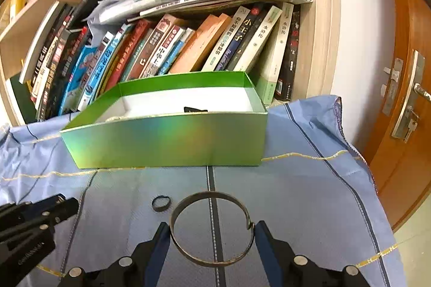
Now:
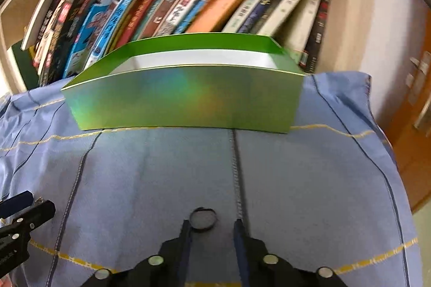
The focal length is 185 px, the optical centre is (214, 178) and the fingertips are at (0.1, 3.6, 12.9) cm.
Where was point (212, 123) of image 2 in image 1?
[192, 162]
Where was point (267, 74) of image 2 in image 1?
[236, 117]
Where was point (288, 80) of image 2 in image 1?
[255, 119]
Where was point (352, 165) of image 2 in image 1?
[323, 188]
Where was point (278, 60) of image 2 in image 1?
[251, 95]
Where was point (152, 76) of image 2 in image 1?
[138, 125]
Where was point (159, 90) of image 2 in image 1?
[142, 137]
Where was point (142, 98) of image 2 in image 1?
[130, 142]
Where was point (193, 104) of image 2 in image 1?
[173, 148]
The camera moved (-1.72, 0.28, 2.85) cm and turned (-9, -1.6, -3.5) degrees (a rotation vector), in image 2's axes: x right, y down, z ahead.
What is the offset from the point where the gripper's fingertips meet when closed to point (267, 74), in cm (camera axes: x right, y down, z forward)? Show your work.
Match in image 1: (236, 117)
Lens distortion: too large to triangulate
Depth: about 13.5 cm
Right of the camera: about 4.5 cm
Down from the camera: about -9.0 cm
Offset = (right, down, depth) - fingertips = (4.5, -9.0, 13.5) - (0.1, 3.6, 12.9) = (4.4, -12.6, 0.6) cm
Would the fingertips close on that exact spot? no
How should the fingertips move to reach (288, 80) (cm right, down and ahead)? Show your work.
Match in image 1: (255, 119)
Lens distortion: too large to triangulate
Depth: about 13.6 cm
Right of the camera: about 6.6 cm
Down from the camera: about -8.7 cm
Offset = (right, down, depth) - fingertips = (6.6, -8.7, 13.6) - (0.1, 3.6, 12.9) = (6.5, -12.3, 0.7) cm
Would the fingertips close on that exact spot? no
